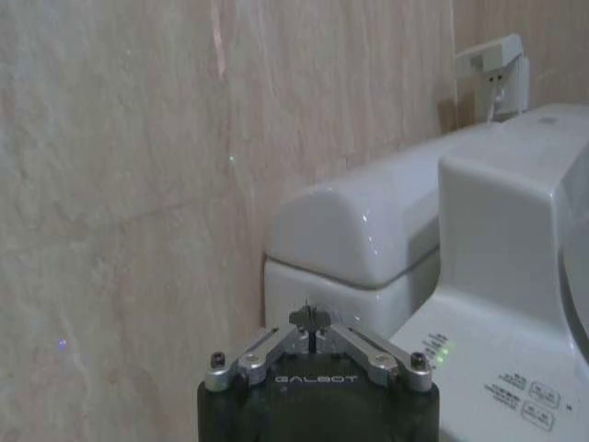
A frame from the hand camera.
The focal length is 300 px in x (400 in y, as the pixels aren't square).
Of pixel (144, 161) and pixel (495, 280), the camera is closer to pixel (495, 280).
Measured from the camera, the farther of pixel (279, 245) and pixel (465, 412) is pixel (279, 245).
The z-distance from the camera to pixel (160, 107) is 0.307 m.
